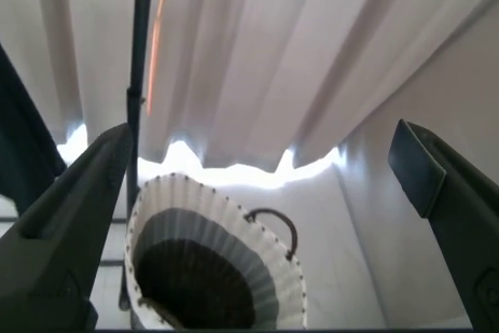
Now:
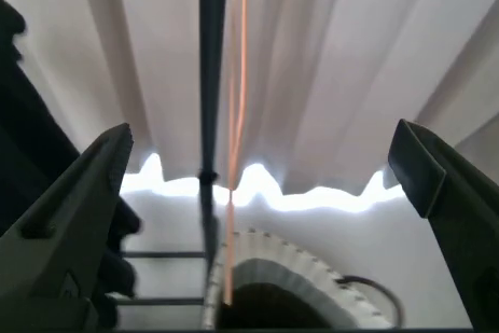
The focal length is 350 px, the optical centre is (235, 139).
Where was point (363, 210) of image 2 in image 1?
[276, 189]
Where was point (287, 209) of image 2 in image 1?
[207, 184]
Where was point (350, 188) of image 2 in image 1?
[265, 165]
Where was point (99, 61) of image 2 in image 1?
[34, 16]
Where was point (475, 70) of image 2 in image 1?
[361, 58]
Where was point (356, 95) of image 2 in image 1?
[268, 72]
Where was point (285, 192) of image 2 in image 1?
[205, 165]
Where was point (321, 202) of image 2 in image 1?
[239, 179]
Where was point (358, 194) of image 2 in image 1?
[272, 172]
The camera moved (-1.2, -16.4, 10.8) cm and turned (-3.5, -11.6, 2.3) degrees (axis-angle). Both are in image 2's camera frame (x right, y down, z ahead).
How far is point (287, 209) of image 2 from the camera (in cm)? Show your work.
Match in image 1: (207, 184)
Lens distortion: small
Corrected for the turn = (207, 184) rotated by (3.5, 11.6, -2.3) degrees = (279, 162)
Disparity in y = 162 - 209 = -47 px
Pixels from centre = 162 - 139 = 23 px
Depth = (focal length · move down - pixels from centre · move ahead) / disparity = (350 · (-16.4) - 23 · 10.8) / (-47) = (-5740 - 248.4) / (-47) = -5988.4 / (-47) = 127.4 cm
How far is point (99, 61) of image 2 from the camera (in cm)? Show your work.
Match in image 1: (34, 16)
Lens distortion: small
Corrected for the turn = (34, 16) rotated by (3.5, 11.6, -2.3) degrees = (112, 10)
Disparity in y = 10 - 61 = -51 px
Pixels from centre = 10 - 139 = -129 px
Depth = (focal length · move down - pixels from centre · move ahead) / disparity = (350 · (-16.4) - (-129) · 10.8) / (-51) = (-5740 - (-1393.2)) / (-51) = -4346.8 / (-51) = 85.2 cm
